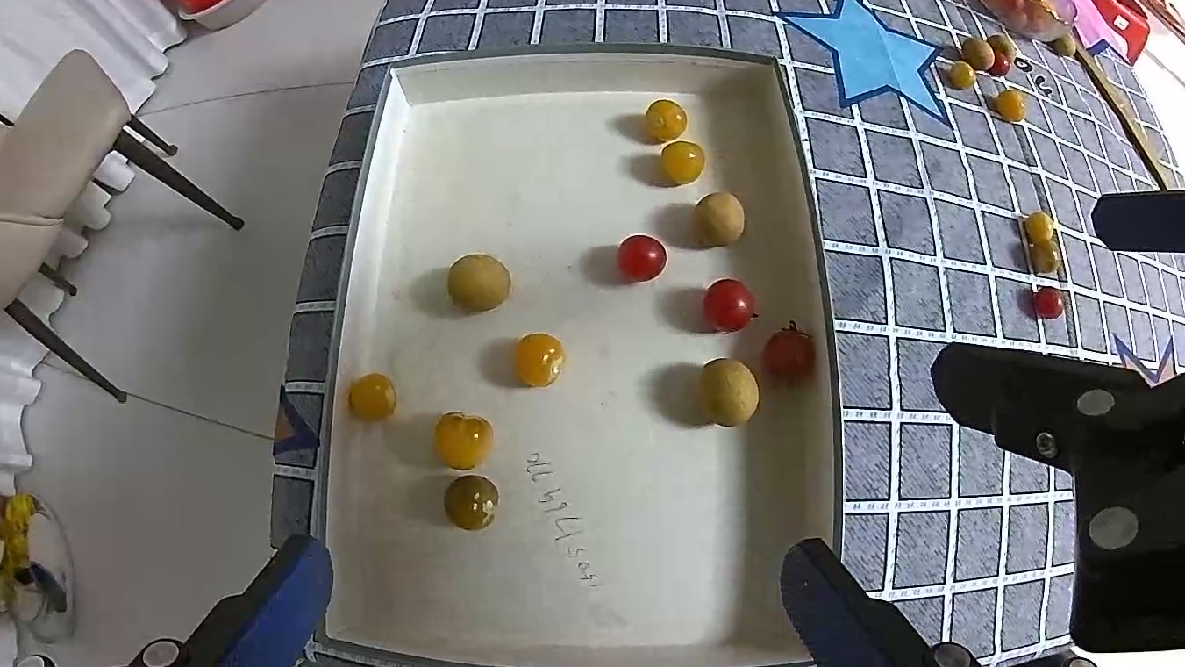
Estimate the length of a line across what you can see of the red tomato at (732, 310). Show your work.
Real size: about 2.2 cm
Opposite edges: (711, 285), (745, 325)
Apparent size = sqrt((745 - 711)^2 + (325 - 285)^2) = 52 px
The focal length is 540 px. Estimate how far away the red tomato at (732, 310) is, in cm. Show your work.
Distance from the camera = focal length * real size / apparent size = 540 * 2.2 / 52 = 22.8 cm
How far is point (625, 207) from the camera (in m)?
0.251
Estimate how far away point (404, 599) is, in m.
0.222
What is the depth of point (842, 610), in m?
0.078
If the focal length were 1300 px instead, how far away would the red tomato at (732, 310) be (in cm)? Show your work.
Distance from the camera = focal length * real size / apparent size = 1300 * 2.2 / 52 = 55.0 cm
